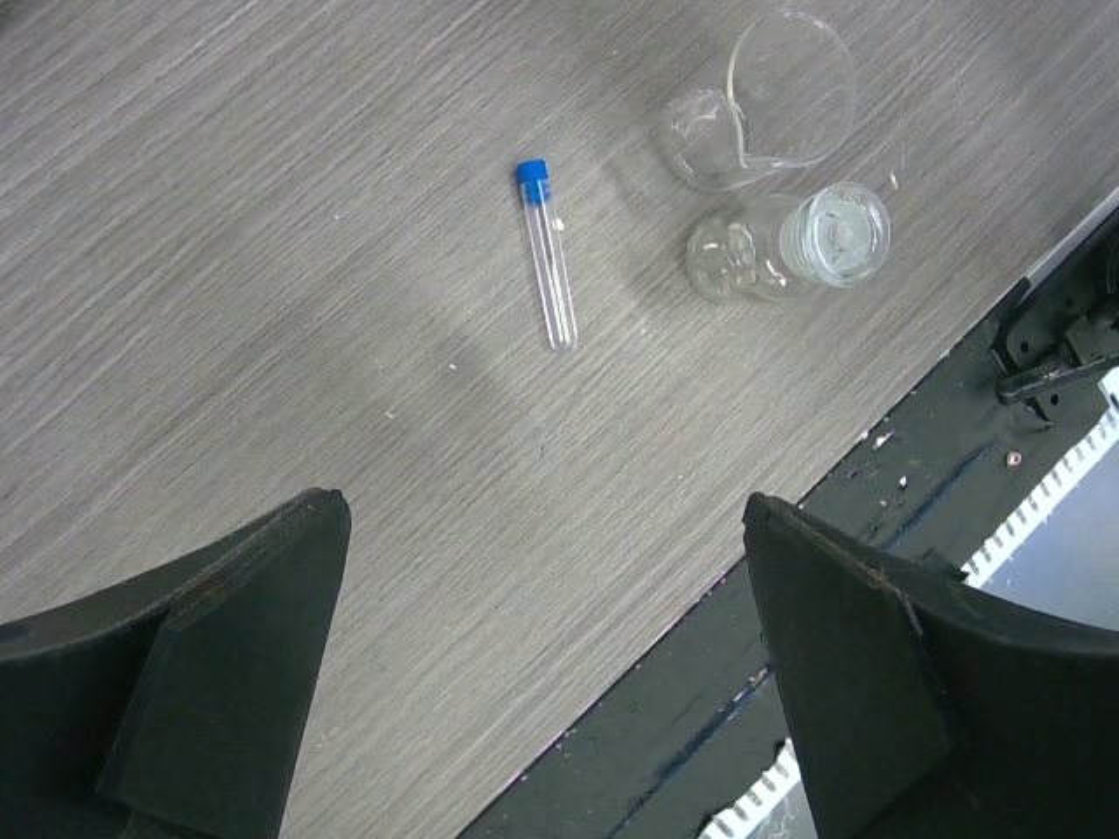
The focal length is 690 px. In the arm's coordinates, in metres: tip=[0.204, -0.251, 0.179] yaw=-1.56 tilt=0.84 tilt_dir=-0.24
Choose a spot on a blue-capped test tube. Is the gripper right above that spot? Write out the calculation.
Blue-capped test tube: at (546, 228)
Where the gripper would land: (449, 438)
Offset right in the picture ~ 0.043 m
Offset up in the picture ~ 0.094 m
Picture right, in the arm's axes = (cos(yaw), sin(yaw)) = (cos(-1.56), sin(-1.56)) = (0.011, -1.000)
Picture up, in the arm's axes = (-sin(yaw), cos(yaw)) = (1.000, 0.011)
Move = offset right * picture right + offset up * picture up = 0.043 * (0.011, -1.000) + 0.094 * (1.000, 0.011) = (0.094, -0.042) m
Target = tip + move = (0.204, -0.251) + (0.094, -0.042) = (0.298, -0.293) m
Distance to move = sqrt(0.094**2 + (-0.042)**2) = 0.103 m
Lined up (within 0.02 m)? 0.103 >= 0.02, so no
